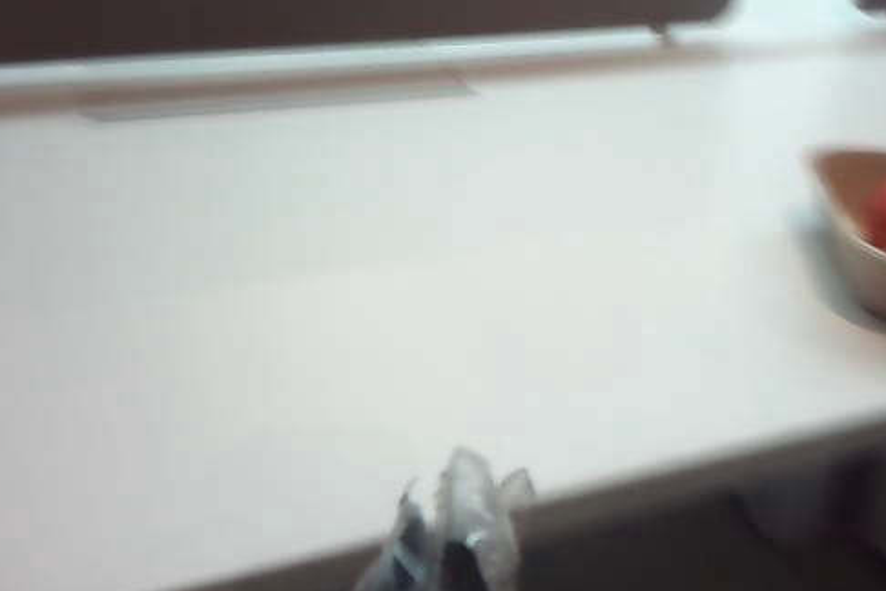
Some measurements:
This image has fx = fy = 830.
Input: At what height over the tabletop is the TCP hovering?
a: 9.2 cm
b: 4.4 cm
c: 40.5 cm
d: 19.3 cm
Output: d: 19.3 cm
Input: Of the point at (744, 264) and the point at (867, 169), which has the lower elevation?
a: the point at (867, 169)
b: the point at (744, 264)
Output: b: the point at (744, 264)
